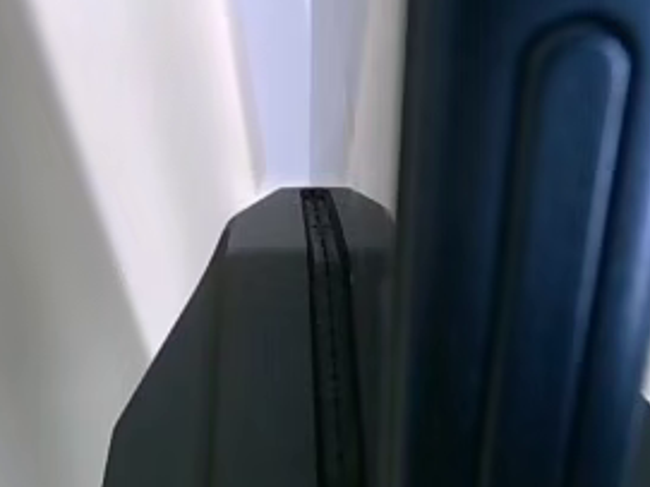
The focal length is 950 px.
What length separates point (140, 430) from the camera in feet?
0.21

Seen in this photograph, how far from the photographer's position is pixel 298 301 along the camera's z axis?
0.228ft

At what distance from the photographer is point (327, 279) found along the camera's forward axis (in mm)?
71

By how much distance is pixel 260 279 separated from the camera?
2.80 inches

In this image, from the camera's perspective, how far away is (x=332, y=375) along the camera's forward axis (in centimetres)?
6.4

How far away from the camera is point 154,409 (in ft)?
0.21

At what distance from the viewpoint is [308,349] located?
66mm

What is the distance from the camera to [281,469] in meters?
0.06
